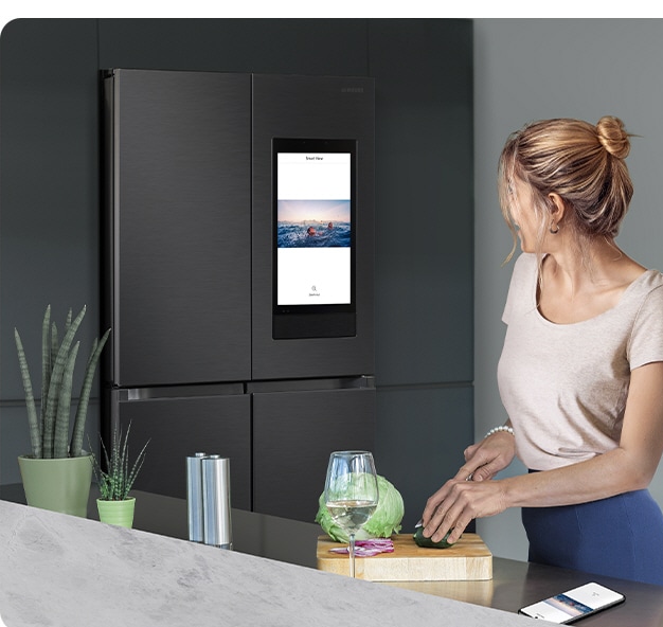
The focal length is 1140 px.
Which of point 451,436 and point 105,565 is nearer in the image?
point 105,565

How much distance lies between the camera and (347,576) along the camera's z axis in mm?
1818

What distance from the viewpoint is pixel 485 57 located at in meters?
4.23

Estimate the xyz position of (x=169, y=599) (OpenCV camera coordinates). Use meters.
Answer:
(-0.29, 0.51, 2.02)

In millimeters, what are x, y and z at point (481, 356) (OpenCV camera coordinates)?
(568, 163, 4300)

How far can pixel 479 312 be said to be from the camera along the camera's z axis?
431cm

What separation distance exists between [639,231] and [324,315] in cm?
108

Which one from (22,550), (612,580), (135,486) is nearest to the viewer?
(612,580)

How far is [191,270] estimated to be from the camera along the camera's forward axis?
369cm

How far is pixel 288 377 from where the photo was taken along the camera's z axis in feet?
12.6

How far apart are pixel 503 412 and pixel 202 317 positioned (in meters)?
1.23

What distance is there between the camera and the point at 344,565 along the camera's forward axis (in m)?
1.80

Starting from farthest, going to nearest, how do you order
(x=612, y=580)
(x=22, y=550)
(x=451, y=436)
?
(x=451, y=436) > (x=22, y=550) > (x=612, y=580)

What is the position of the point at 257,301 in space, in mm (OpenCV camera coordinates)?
(-244, -40, 3764)

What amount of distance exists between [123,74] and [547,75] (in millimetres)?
1488

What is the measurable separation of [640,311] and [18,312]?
7.12 feet

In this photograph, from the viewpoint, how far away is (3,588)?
218cm

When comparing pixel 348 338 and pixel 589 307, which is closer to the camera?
pixel 589 307

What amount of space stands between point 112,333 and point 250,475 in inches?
25.8

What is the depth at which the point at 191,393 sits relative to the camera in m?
3.73

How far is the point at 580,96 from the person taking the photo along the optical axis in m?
3.92

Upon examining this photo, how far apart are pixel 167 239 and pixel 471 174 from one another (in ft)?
4.07

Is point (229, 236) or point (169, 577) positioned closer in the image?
point (169, 577)
